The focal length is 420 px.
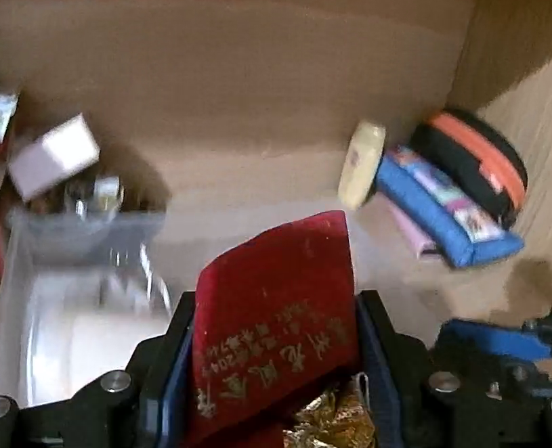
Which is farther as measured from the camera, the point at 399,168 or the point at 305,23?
the point at 399,168

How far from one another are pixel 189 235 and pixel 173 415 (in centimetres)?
23.4

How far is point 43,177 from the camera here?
0.916 feet

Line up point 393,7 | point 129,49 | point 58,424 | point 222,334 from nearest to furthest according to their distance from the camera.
point 58,424 < point 222,334 < point 129,49 < point 393,7

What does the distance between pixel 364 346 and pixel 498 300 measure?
0.36 meters

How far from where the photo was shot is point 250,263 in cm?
10.1

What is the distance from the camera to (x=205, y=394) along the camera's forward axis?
0.264 feet

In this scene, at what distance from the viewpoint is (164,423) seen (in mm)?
69

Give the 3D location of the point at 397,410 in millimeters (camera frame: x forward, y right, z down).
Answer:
(70, 23, 35)

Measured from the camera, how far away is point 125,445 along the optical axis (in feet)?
0.21

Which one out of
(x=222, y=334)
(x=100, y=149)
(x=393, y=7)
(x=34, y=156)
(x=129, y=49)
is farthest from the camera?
(x=393, y=7)

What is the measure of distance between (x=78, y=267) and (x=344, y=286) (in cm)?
24.1

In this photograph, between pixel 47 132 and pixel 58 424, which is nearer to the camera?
pixel 58 424

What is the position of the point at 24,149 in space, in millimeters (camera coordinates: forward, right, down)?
(268, -189, -53)

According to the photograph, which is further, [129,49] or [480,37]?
[480,37]

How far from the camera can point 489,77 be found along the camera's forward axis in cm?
43.5

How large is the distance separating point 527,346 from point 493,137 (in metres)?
0.29

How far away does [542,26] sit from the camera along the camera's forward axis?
350mm

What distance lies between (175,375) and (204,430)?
0.52 inches

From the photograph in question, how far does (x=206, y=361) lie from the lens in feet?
0.28

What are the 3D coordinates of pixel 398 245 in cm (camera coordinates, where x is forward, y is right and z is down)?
(43.9, 13.3, 2.5)

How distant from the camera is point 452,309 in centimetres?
36.9

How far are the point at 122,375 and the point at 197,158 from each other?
35.6 centimetres
